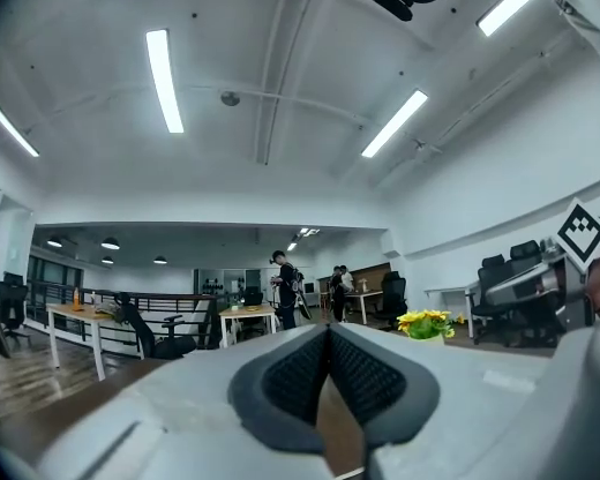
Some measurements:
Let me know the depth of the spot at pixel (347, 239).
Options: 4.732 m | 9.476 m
4.732 m
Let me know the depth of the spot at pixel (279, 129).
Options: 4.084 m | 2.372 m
2.372 m
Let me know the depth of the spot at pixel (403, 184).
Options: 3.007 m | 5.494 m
3.007 m
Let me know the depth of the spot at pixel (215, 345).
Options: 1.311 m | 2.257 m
2.257 m
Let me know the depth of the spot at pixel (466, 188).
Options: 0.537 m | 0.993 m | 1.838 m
1.838 m
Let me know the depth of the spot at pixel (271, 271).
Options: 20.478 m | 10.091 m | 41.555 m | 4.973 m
4.973 m
